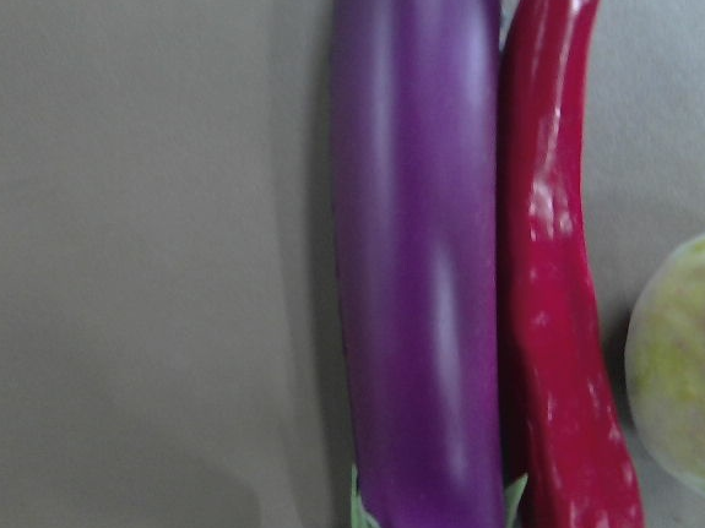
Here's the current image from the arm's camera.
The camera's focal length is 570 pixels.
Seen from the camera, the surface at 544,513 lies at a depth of 14.2 cm.
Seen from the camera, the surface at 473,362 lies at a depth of 13.5 cm.
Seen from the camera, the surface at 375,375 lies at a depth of 13.7 cm.
